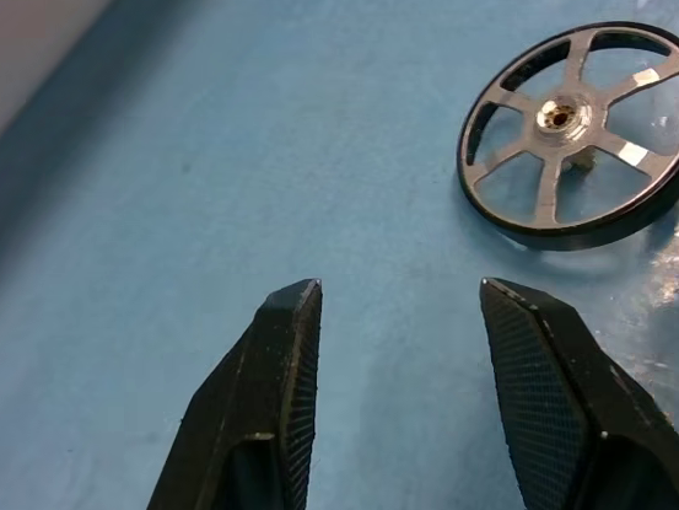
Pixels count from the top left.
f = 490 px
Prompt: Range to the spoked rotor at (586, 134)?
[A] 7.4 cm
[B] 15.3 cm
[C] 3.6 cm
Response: B

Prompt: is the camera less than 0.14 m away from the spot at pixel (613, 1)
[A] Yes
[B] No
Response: B

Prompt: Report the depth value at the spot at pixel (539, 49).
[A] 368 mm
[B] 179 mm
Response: B

